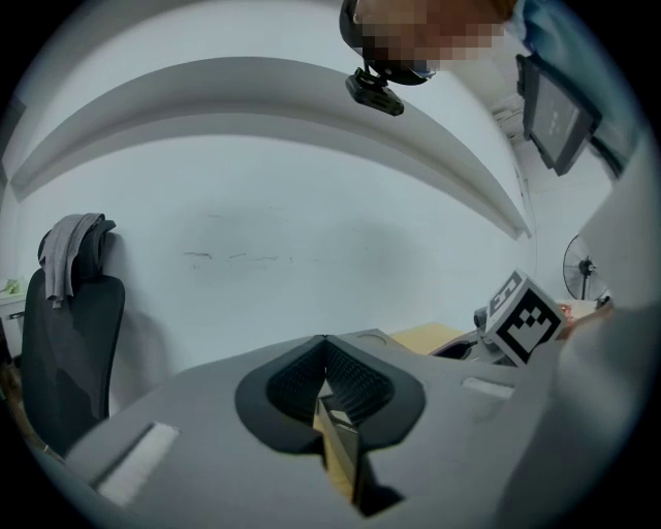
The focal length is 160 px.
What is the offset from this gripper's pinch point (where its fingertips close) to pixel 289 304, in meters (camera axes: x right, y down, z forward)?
(-0.112, 0.056, 0.282)

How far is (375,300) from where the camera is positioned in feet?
1.558

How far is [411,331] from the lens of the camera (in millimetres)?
519

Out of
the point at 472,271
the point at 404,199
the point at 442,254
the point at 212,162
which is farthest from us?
the point at 472,271

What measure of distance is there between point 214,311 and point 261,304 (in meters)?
0.126

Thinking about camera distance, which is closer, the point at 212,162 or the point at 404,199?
the point at 212,162

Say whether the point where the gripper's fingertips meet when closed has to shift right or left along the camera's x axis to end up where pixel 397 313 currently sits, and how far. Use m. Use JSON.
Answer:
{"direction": "right", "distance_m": 0.228}

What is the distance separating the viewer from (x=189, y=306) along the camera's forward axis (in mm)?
310

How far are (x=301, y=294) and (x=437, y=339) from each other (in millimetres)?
494

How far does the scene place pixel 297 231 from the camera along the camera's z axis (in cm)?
40.0

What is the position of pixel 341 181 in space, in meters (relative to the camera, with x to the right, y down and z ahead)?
(0.036, -0.245, 0.438)

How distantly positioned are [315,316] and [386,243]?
0.318 m

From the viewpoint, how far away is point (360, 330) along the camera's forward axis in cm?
45.8

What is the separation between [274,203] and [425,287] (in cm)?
60.3

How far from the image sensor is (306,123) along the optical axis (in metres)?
0.399

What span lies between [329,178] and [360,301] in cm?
37.9

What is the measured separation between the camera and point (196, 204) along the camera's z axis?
0.315m

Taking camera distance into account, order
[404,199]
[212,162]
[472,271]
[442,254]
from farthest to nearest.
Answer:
[472,271] > [442,254] > [404,199] > [212,162]

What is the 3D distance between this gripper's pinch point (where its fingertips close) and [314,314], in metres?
0.320

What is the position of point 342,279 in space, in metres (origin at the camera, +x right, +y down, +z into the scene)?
(0.036, 0.048, 0.439)

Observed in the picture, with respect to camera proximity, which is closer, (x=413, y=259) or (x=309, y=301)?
(x=309, y=301)

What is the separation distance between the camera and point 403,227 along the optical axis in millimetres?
513

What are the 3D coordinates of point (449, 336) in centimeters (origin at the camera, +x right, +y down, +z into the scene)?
(44.9, 27.6, 46.5)

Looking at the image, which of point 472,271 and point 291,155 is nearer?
point 291,155

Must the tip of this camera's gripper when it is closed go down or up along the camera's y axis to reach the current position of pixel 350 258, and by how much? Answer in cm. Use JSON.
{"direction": "up", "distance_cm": 6.4}

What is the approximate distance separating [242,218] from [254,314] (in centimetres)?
24.6

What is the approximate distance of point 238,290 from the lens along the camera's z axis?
1.156 feet
